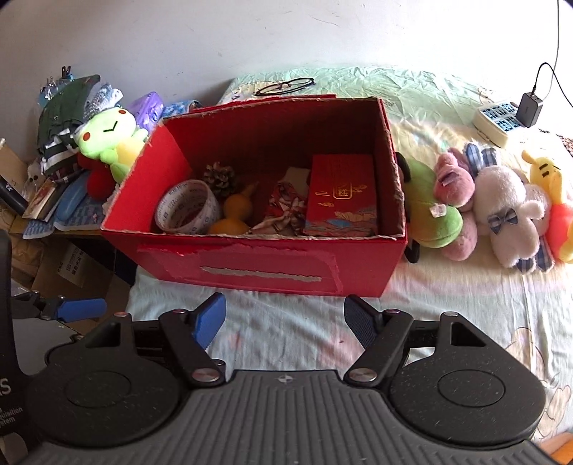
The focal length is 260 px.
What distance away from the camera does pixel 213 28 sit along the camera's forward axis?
1.669 ft

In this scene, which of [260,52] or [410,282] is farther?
[260,52]

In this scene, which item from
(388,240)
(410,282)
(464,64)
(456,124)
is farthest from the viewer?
(464,64)

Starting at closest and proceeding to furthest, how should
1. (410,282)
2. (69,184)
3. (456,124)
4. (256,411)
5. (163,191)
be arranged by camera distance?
(256,411) < (410,282) < (163,191) < (456,124) < (69,184)

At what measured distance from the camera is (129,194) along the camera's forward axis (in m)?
0.28

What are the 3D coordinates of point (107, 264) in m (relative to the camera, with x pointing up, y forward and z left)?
(-0.137, 0.955, 0.768)

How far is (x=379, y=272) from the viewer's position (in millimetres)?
223

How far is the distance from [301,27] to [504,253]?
2.021 feet

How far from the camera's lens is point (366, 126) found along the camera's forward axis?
30.1cm

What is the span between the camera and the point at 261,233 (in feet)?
0.96

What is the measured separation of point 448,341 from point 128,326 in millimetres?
102

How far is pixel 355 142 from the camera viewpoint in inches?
12.80

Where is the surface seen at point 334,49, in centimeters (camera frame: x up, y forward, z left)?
(45.0, 53.7, -11.7)

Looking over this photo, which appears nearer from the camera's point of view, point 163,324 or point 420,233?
point 163,324

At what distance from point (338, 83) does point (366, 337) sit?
0.58m

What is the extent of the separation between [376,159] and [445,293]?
18.3 centimetres

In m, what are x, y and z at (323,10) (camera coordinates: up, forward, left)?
(0.507, 0.450, -0.084)

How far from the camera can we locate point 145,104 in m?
0.55

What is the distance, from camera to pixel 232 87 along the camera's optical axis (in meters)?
0.59

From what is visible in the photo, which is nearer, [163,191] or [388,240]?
[388,240]

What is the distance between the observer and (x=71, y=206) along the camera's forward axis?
1.562 feet

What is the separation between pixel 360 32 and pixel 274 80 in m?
0.25

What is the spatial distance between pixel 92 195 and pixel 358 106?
0.53 metres
